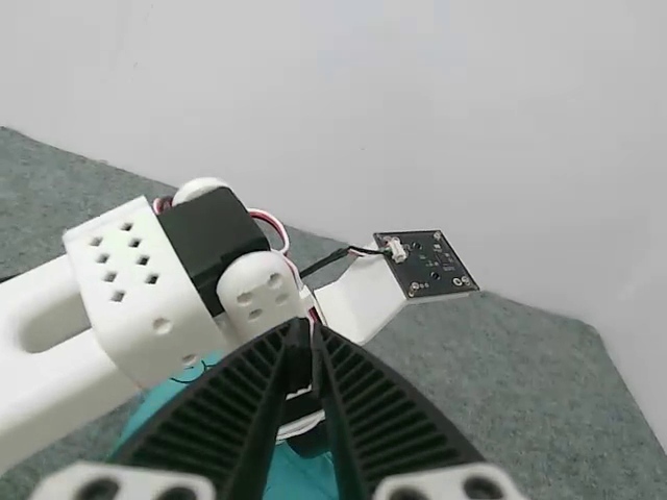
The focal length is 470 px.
Question: Estimate the camera's range to the white wall seen at [418, 105].
1) 79 cm
2) 35 cm
3) 52 cm
Answer: 3

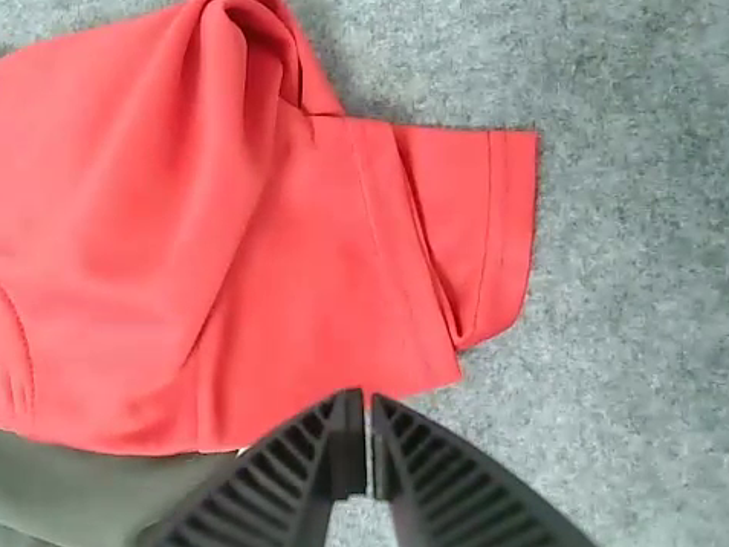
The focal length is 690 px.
Question: Estimate the camera's range to the red shirt seen at [223, 229].
1) 36 cm
2) 23 cm
Answer: 2

